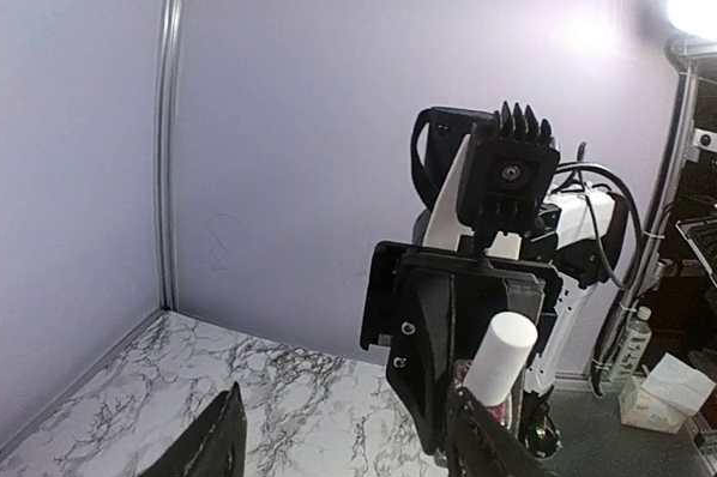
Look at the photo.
- What advance is still needed to bring the fingertips level with the white cylindrical cap located at (510, 338)? Report lengths in centimetres.
- 1.8 cm
- Is the white cylindrical cap located at (510, 338) right of the gripper or left of it?
A: right B: left
- A: right
- The white cylindrical cap located at (510, 338) relative to the end effector axis, up/down, as seen from the wrist camera? Report lengths in centimetres.
- Up 0.5 cm
